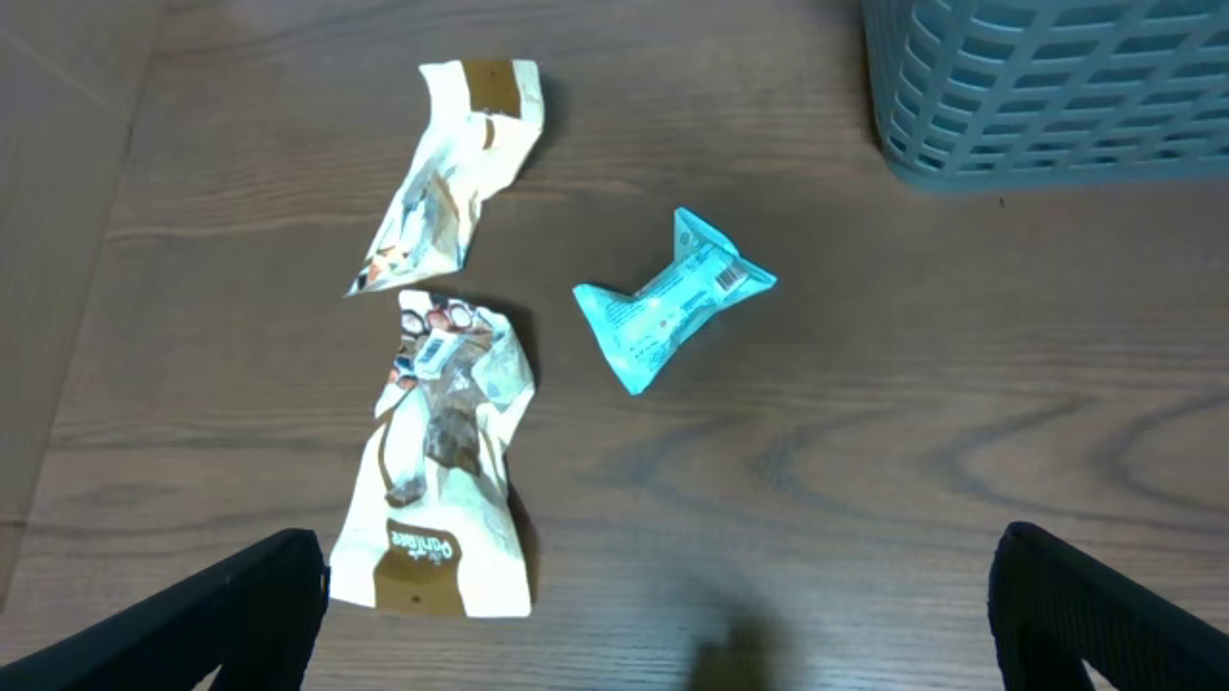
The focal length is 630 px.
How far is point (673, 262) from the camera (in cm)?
43.9
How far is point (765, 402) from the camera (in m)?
0.425
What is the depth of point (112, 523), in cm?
48.7
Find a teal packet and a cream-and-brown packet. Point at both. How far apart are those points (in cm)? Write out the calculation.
Teal packet: pixel (646, 323), depth: about 42.0 cm
Cream-and-brown packet: pixel (429, 557), depth: about 40.8 cm
Offset across the image: about 21.0 cm
Depth offset = 42.0 - 40.8 = 1.2 cm
Straight-line distance = sqrt(offset across the image^2 + depth offset^2) = sqrt(21.0^2 + 1.2^2) = 21.0 cm
